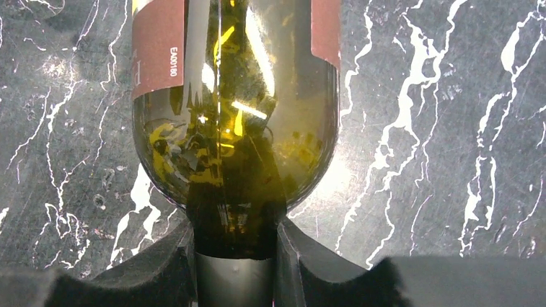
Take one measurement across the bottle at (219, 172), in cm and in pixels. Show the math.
Physical size ≈ 6.4 cm
Edge pixels: (147, 172), (324, 172)
Size in the image = 324 - 147 = 177 px
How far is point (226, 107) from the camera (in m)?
0.093
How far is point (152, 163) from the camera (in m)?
0.107
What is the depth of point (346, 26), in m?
0.188
